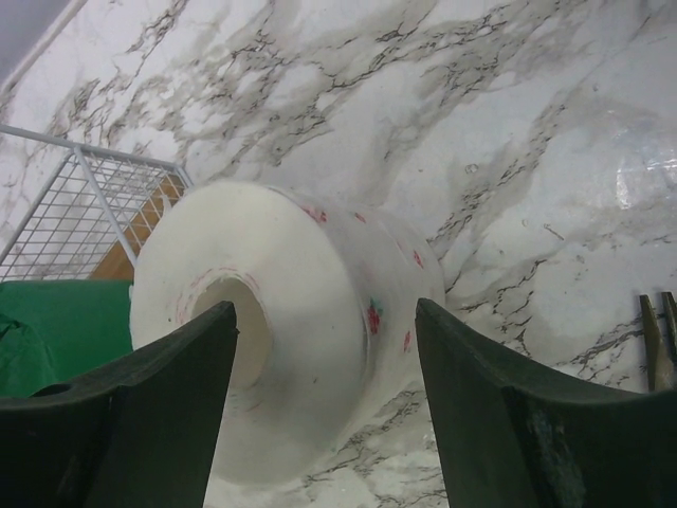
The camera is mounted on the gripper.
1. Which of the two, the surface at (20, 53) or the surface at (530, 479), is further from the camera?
The surface at (20, 53)
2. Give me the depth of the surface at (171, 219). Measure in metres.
0.161 m
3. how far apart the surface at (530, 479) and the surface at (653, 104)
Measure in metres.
0.196 m
